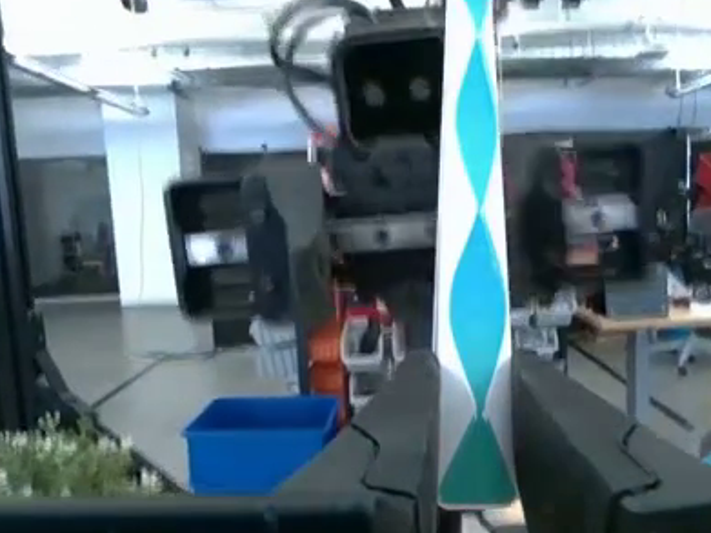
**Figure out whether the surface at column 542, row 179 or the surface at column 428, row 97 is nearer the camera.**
the surface at column 542, row 179

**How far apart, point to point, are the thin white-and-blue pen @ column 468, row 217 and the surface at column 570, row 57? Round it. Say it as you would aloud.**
five hundred twenty-five centimetres

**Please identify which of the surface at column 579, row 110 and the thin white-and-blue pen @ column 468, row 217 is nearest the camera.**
the thin white-and-blue pen @ column 468, row 217

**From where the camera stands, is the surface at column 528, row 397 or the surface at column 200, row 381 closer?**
the surface at column 528, row 397

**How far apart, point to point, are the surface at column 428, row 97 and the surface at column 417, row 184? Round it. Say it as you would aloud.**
four centimetres

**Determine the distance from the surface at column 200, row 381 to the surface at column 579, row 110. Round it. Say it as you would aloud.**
three hundred sixty-six centimetres

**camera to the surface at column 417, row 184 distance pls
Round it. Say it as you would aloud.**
twenty-three centimetres

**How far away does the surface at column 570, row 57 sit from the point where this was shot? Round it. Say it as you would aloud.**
four hundred seventy-three centimetres

